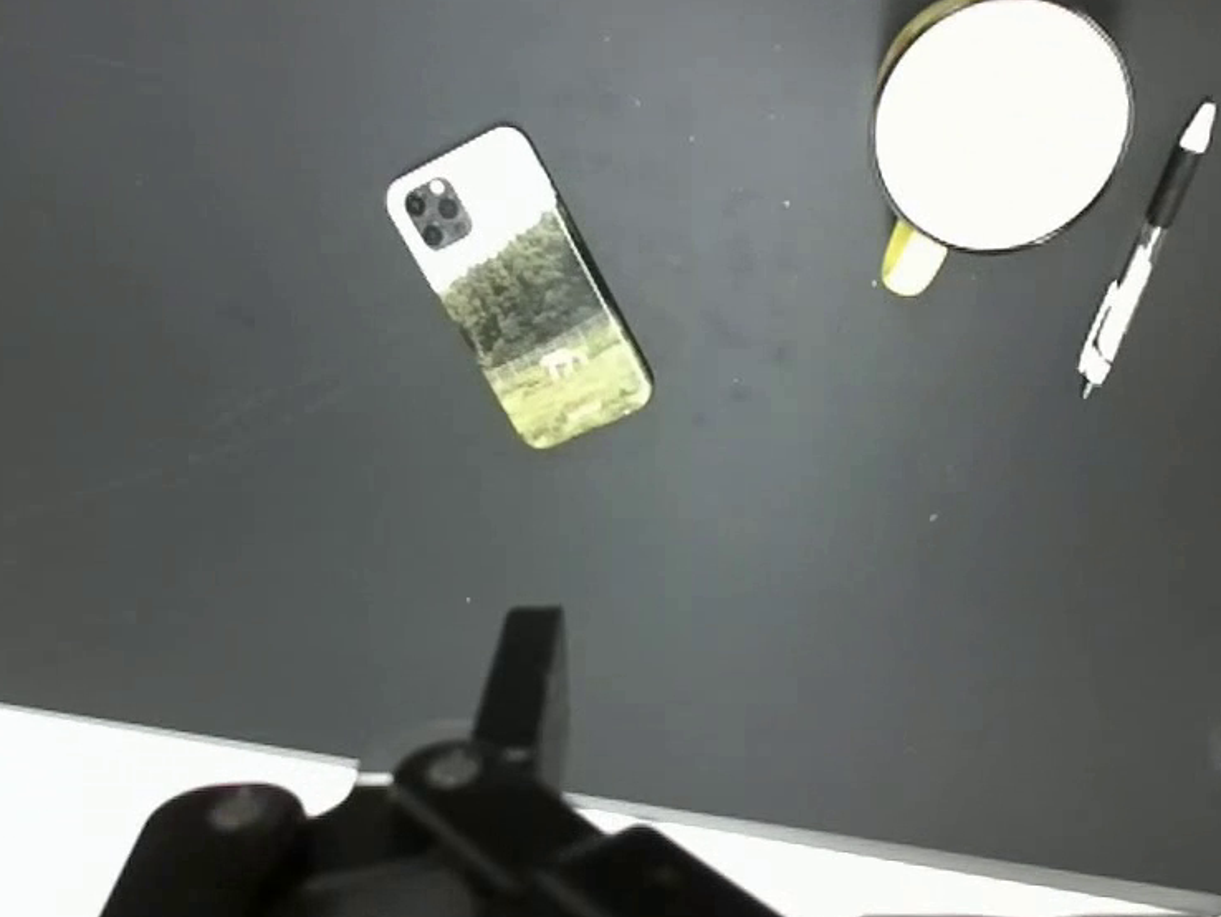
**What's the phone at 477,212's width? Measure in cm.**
roughly 7.3 centimeters

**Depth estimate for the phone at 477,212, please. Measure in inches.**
It's about 22.6 inches away.

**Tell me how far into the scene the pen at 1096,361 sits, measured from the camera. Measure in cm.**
58.0 centimeters or so.

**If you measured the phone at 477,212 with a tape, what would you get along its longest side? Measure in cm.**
About 14.9 centimeters.

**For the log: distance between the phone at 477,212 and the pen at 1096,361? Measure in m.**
It's about 0.303 meters.

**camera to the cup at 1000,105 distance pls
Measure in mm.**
Roughly 450 millimeters from the viewpoint.

